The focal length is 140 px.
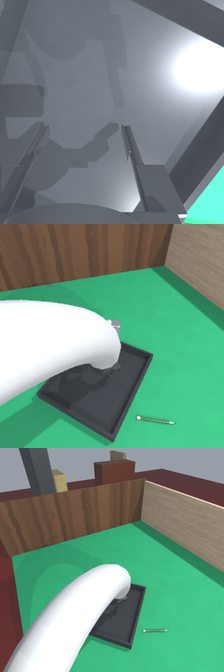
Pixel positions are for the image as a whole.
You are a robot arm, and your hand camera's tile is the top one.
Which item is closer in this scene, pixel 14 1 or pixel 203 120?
pixel 14 1

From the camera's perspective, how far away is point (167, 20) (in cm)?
13.4

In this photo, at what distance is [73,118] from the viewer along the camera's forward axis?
0.152 meters

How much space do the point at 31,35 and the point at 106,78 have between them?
8.7cm

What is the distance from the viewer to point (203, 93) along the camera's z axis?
14.7 cm

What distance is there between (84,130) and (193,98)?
0.378 feet

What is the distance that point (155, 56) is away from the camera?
0.459 ft

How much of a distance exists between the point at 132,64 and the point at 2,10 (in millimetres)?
120

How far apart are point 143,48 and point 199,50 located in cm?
5.1

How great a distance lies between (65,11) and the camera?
13.2 centimetres

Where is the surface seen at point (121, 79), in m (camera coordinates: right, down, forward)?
(0.009, -0.032, 0.144)

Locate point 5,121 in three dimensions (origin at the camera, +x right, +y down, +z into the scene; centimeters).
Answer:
(-12.1, 1.0, 15.2)

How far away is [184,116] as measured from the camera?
5.95 inches

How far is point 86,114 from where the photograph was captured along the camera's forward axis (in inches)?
5.94

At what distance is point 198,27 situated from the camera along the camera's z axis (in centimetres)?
13.5

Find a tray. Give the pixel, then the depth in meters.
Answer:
(103,86), 0.145 meters
